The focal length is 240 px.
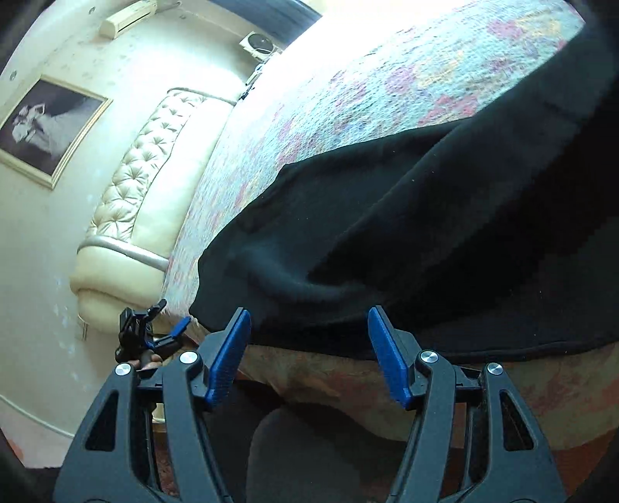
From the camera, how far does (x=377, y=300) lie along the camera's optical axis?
6.53 inches

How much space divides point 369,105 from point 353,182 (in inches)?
4.78

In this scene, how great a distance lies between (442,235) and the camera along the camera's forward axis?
134mm

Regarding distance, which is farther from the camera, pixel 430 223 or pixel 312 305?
pixel 312 305

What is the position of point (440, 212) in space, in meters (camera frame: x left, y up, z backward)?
(-0.082, 0.024, -0.135)

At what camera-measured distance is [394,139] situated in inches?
7.81

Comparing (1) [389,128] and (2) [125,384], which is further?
(1) [389,128]

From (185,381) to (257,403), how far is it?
11.58 inches

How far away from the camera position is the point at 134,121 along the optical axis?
1.268 meters

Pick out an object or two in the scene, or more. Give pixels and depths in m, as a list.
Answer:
- pants (406,232): 0.153 m
- cream tufted headboard (143,166): 1.127 m
- bed cover (368,89): 0.271 m

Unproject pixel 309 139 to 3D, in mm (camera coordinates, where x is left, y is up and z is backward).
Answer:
(1, 169, -339)

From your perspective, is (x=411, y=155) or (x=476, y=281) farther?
(x=411, y=155)

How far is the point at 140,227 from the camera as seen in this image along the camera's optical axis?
1.041 m

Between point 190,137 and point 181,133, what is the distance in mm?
77

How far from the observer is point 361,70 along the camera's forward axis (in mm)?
306

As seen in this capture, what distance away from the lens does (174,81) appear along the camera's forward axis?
4.768 ft

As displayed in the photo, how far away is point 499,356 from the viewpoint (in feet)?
0.304

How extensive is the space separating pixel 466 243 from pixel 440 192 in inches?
1.43
